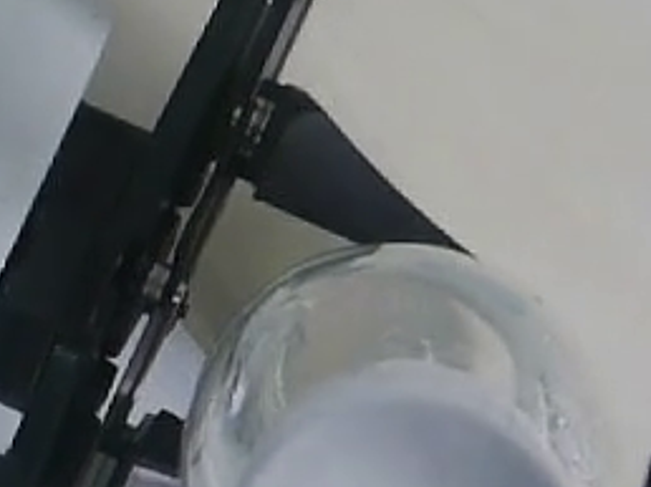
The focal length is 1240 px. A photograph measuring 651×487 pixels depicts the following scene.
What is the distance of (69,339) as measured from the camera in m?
0.247

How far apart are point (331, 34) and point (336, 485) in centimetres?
25.1

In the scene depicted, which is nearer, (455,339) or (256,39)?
(455,339)

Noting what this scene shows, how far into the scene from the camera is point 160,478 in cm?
26.1

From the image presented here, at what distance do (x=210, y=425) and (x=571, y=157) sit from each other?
0.205m

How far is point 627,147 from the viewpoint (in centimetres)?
36.9

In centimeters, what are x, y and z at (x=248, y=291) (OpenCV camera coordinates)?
(-2.2, 1.4, 35.9)

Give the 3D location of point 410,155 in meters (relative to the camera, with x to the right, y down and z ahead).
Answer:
(0.025, -0.026, 0.366)

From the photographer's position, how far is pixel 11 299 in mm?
240

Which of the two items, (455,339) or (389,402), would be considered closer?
(389,402)

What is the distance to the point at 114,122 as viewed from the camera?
256mm

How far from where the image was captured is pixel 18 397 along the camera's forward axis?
258 mm

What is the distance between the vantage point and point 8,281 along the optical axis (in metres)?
0.239

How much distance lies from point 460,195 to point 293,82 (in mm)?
60

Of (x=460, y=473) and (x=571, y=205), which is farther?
(x=571, y=205)

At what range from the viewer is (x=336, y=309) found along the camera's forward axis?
0.186m

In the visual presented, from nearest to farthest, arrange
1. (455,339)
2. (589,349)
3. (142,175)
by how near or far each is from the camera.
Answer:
(455,339) → (142,175) → (589,349)

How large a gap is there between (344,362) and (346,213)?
0.088 m

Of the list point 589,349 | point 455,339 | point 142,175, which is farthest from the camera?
point 589,349

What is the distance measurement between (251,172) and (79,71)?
67mm

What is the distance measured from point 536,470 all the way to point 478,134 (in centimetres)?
24.1

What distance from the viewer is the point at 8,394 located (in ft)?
0.844

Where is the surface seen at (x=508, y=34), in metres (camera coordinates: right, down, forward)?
(0.055, -0.063, 0.371)
